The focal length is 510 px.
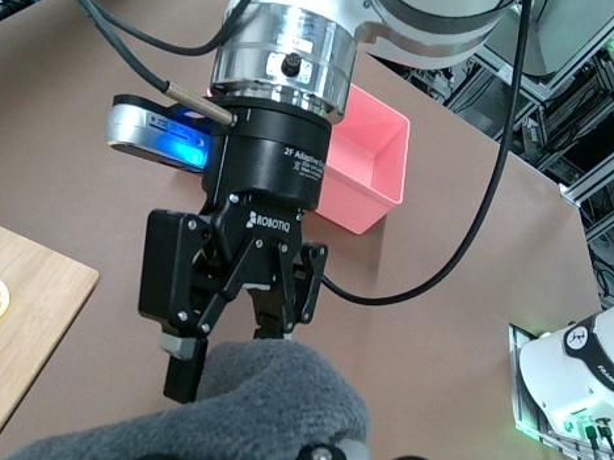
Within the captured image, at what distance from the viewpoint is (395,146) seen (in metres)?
0.947

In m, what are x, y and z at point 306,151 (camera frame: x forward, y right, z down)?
(0.313, 0.000, -0.048)

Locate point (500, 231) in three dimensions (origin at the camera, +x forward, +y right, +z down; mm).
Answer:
(1086, 420, 3)

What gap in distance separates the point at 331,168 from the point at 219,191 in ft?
1.507

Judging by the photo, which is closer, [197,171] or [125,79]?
[197,171]

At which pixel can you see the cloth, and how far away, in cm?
[231, 416], 12.2 cm

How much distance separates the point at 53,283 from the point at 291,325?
331mm

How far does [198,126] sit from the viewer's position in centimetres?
32.0

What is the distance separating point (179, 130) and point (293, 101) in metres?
0.072

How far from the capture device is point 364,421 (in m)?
0.129

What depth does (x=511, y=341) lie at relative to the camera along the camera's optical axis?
0.884 metres

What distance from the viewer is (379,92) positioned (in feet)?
3.885

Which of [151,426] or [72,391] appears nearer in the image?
[151,426]

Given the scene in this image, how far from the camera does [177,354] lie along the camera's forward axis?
11.61 inches

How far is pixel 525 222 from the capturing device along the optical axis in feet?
3.819

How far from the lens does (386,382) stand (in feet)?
2.295

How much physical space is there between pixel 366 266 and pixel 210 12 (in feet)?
2.026

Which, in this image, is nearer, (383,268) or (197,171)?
(197,171)
